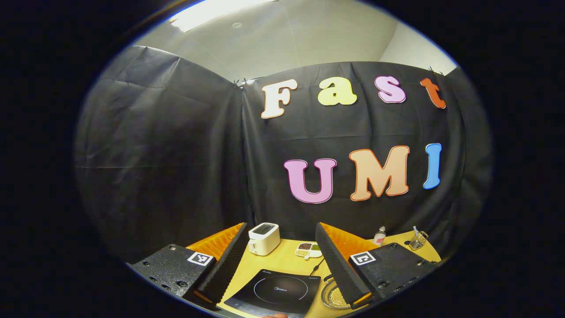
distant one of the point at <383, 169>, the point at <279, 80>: the point at <279, 80>
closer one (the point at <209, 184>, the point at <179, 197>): the point at <179, 197>
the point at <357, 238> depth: 0.10 m
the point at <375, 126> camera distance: 0.62 m
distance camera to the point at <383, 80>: 0.58 m
